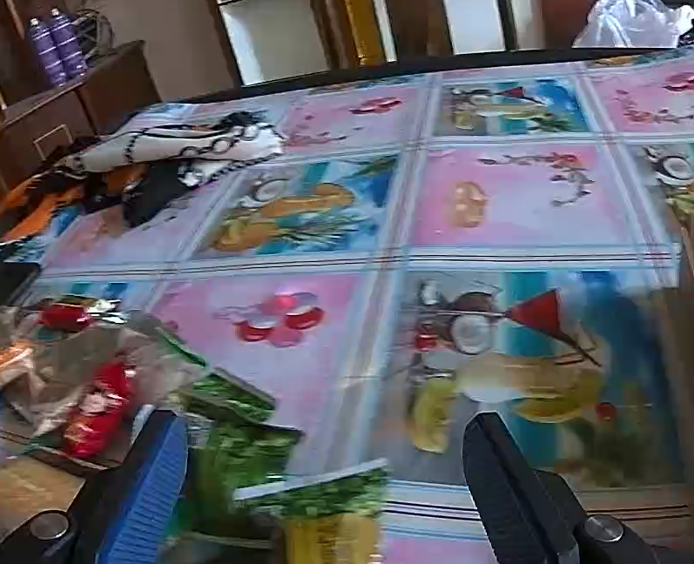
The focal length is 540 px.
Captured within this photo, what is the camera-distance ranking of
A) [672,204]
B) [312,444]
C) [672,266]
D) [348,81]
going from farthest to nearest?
[348,81] > [672,204] > [672,266] > [312,444]

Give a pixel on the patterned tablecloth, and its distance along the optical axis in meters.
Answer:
(505, 200), 0.322 meters

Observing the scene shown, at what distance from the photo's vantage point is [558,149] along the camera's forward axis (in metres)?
0.361

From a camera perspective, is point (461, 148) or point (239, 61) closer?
point (461, 148)

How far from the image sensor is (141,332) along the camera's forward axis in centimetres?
26.6

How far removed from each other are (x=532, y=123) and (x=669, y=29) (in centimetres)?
107.3

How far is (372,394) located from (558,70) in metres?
0.415

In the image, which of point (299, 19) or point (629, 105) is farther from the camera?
point (299, 19)

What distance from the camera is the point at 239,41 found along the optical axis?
4.565 ft

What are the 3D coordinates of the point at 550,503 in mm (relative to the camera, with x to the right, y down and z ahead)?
(34, 37, 80)

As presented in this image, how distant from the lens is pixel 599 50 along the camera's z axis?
500mm

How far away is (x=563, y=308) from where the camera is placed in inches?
9.52

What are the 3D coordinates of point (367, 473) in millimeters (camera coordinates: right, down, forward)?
(7, 65, 172)

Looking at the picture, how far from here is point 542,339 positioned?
0.231 meters

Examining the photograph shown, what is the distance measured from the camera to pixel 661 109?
37.6 centimetres

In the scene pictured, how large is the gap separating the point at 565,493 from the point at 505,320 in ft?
0.549

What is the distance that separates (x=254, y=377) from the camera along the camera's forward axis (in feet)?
0.822

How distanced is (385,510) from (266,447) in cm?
5.0

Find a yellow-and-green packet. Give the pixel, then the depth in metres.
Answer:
[340,559], 0.145 metres
